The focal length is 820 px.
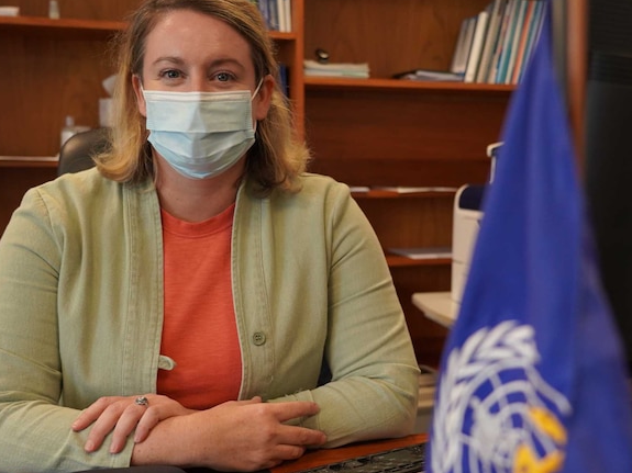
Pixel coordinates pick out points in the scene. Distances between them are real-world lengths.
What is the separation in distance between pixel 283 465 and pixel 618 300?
0.64 m

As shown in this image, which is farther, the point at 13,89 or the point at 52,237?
the point at 13,89

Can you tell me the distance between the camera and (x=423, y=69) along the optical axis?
9.92ft

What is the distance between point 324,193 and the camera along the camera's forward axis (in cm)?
153

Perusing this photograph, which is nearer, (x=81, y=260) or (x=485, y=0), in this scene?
(x=81, y=260)

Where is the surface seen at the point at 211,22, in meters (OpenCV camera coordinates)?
(-0.18, -0.37, 1.43)

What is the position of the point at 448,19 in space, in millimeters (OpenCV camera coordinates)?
(511, -836, 3144)

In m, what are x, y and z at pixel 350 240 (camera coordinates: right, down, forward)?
(0.06, 0.01, 1.48)

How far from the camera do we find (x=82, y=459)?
1102 mm

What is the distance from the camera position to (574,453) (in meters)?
0.43

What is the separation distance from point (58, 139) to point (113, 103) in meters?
1.37

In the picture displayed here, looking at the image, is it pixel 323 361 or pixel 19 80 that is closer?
pixel 323 361

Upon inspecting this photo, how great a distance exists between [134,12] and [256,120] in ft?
0.97

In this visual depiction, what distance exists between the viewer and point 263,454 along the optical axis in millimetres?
1071

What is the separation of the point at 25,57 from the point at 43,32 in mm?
160

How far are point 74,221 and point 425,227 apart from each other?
79.3 inches

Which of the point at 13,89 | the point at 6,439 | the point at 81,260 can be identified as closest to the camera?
the point at 6,439

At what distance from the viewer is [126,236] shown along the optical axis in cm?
141

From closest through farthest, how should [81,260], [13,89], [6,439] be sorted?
[6,439] → [81,260] → [13,89]

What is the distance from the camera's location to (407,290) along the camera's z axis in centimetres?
317

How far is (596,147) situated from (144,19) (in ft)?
3.62

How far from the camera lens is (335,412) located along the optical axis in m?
1.23

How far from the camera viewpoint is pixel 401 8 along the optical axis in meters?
3.09
